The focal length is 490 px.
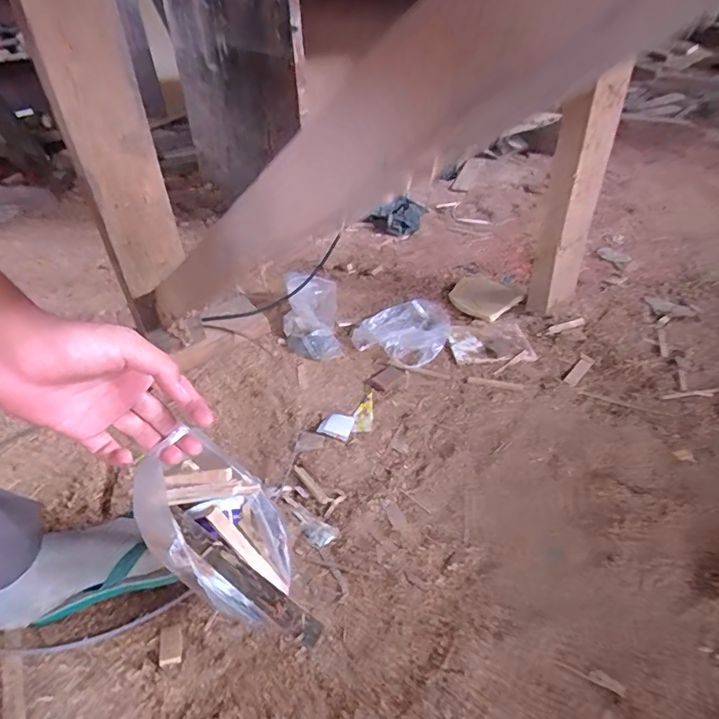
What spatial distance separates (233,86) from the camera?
169.8 centimetres

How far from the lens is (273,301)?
1319mm

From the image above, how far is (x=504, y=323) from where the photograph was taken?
3.807 feet

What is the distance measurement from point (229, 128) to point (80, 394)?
1.684m

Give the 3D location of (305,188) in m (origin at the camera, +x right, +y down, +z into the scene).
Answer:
(-0.042, -0.132, 0.382)

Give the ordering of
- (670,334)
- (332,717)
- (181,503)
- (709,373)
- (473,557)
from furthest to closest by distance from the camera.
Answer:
1. (670,334)
2. (709,373)
3. (473,557)
4. (332,717)
5. (181,503)

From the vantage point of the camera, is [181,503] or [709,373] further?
[709,373]

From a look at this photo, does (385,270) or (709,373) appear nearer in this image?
(709,373)

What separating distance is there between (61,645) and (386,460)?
1.659 ft

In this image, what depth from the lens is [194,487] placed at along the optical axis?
1.615ft

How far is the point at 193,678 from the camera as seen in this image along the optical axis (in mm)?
581

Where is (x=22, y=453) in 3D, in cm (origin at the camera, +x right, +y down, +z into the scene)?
(-59.0, 16.5, 86.6)

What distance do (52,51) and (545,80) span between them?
0.685 meters

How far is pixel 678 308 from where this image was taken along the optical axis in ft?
4.139

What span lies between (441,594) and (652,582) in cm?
28.8

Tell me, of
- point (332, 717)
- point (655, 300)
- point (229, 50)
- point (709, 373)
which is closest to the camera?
point (332, 717)

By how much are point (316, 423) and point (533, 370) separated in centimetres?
46.7

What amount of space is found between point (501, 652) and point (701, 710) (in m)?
0.215

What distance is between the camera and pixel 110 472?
831 mm

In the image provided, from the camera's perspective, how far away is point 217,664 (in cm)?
59.4

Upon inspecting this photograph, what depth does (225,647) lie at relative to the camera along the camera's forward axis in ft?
2.005

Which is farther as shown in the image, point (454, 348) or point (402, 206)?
point (402, 206)

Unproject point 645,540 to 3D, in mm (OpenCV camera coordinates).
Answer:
(413, 260, 713)
